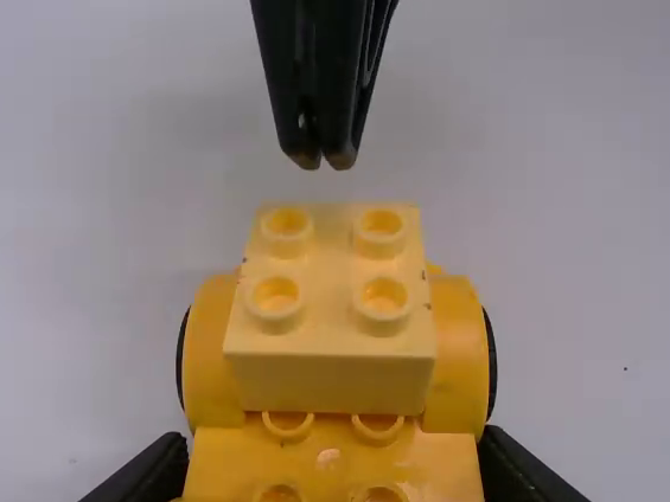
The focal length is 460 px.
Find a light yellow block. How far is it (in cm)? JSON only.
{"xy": [331, 383], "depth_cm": 7.4}
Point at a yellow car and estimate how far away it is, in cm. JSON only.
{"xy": [329, 472], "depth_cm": 7.7}
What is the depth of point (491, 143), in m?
0.16
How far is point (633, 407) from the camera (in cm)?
10.7
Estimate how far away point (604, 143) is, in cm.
16.1
